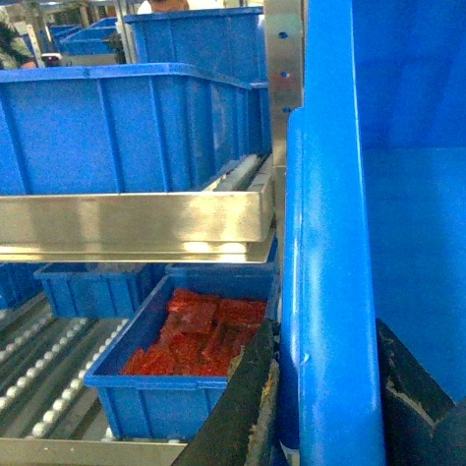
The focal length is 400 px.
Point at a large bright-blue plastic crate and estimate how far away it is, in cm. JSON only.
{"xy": [138, 127], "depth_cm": 48.4}
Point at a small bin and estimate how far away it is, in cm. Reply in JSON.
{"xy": [81, 290], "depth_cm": 103.9}
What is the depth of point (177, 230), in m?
0.51
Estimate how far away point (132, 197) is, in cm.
49.9
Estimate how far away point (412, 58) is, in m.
0.21
